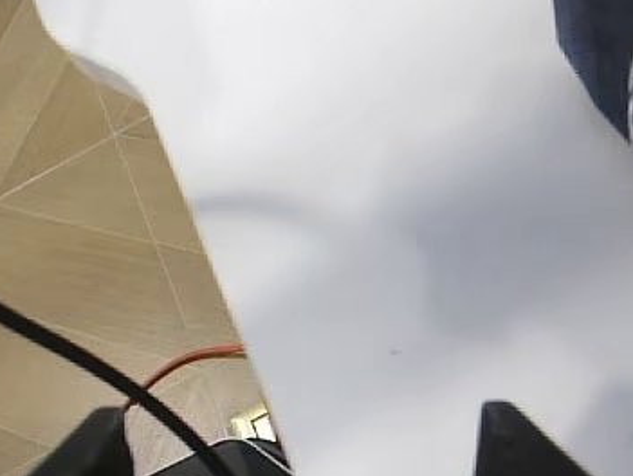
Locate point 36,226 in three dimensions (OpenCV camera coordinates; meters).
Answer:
(-0.386, -0.016, 1.222)

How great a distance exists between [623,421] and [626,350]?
18mm

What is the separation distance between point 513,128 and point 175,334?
0.863 m

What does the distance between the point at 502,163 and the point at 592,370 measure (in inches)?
2.59

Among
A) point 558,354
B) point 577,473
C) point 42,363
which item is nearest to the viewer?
point 577,473

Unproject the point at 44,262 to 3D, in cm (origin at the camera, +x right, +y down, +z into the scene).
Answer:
(-36.7, 3.3, 118.9)

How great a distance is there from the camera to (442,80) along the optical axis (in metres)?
0.272

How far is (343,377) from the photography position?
23.6cm

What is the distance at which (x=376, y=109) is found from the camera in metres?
0.275

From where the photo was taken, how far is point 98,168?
123.6 centimetres

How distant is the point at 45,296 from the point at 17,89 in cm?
37.4

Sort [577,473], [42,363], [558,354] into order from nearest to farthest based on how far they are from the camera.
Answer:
[577,473]
[558,354]
[42,363]

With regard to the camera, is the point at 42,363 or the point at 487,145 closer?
the point at 487,145

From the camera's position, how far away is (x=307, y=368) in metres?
0.241

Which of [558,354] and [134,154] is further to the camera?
[134,154]

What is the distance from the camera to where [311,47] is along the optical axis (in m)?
0.295

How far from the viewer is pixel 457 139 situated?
10.26 inches

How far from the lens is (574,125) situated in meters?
0.251

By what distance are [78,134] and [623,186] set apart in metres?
1.132

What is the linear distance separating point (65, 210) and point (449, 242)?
104.6cm

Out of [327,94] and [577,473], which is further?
[327,94]

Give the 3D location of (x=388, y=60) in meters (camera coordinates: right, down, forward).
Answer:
(0.023, -0.056, 0.282)

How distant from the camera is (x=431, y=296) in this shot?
240mm
